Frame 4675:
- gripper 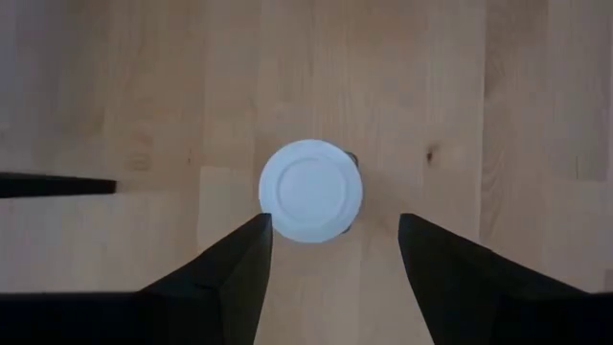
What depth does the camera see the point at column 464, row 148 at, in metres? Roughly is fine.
0.23 metres
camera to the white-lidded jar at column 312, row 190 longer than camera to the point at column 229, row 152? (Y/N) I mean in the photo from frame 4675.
N
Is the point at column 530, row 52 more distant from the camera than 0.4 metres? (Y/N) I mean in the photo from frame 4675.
N
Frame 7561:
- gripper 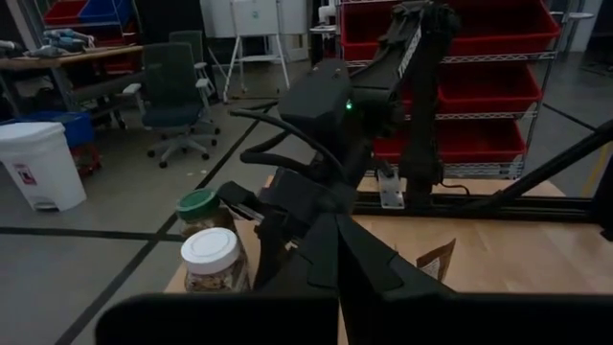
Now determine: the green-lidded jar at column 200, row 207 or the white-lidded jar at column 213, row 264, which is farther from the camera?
the green-lidded jar
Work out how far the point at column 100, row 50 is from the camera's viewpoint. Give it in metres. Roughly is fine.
3.06 metres
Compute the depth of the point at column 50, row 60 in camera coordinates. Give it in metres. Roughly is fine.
2.60 metres
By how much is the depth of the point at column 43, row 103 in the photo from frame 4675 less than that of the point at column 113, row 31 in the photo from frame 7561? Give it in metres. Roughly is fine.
3.96 metres
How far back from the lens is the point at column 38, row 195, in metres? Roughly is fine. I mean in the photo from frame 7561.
2.24 metres
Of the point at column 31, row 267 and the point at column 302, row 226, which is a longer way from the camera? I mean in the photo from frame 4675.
the point at column 31, row 267
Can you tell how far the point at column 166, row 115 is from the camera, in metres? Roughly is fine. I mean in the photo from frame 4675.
0.25 metres
